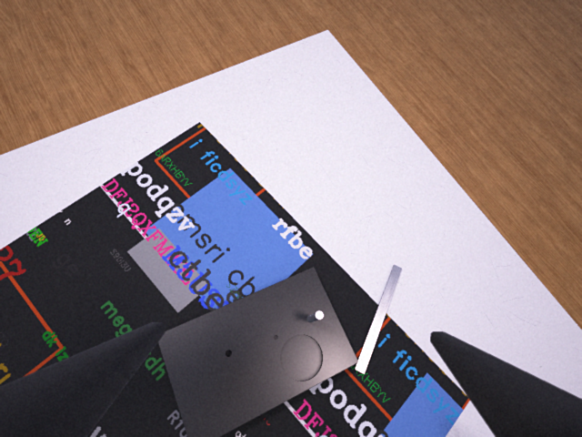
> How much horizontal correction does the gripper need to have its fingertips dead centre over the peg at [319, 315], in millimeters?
About 55 mm.
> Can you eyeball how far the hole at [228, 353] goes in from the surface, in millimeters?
About 11 mm.
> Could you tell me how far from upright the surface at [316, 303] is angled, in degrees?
About 90°.
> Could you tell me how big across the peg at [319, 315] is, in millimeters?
About 7 mm.
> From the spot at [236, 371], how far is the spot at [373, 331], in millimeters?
About 162 mm.
